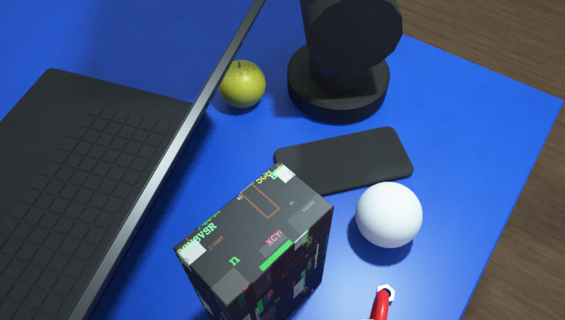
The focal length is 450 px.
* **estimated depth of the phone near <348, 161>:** 0.528 m
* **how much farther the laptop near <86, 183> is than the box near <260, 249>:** 0.205 m
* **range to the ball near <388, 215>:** 0.426 m
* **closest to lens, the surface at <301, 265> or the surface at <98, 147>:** the surface at <301, 265>
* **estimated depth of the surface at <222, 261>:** 0.300 m
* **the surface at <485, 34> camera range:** 1.952 m
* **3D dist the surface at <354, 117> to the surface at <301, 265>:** 0.255 m
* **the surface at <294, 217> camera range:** 0.318 m
